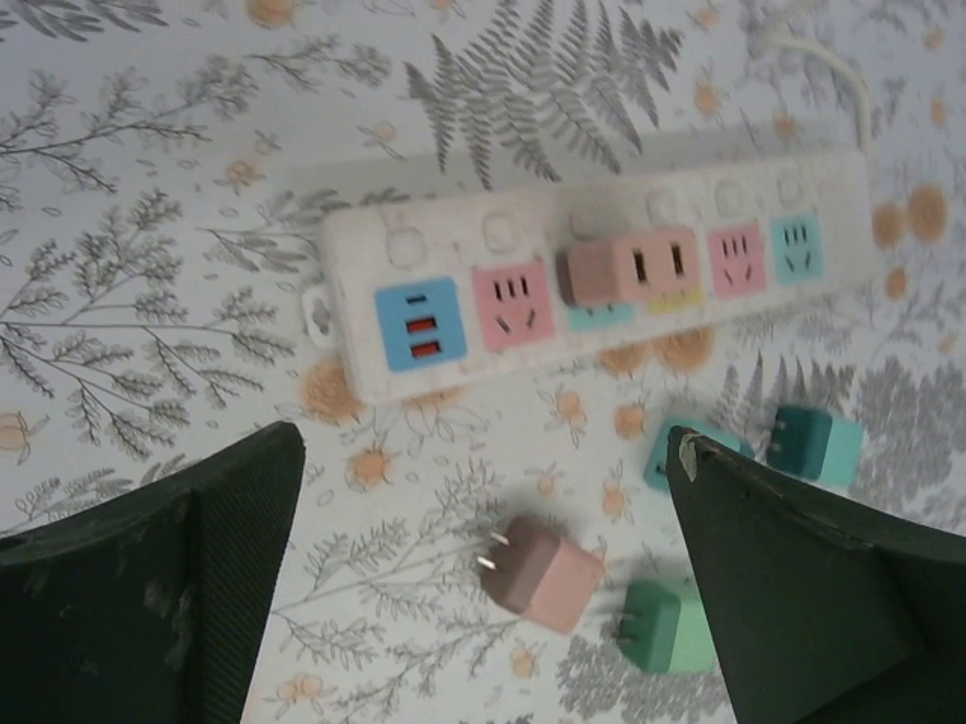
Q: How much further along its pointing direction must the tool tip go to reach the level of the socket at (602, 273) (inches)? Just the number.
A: 3.6
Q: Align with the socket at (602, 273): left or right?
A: right
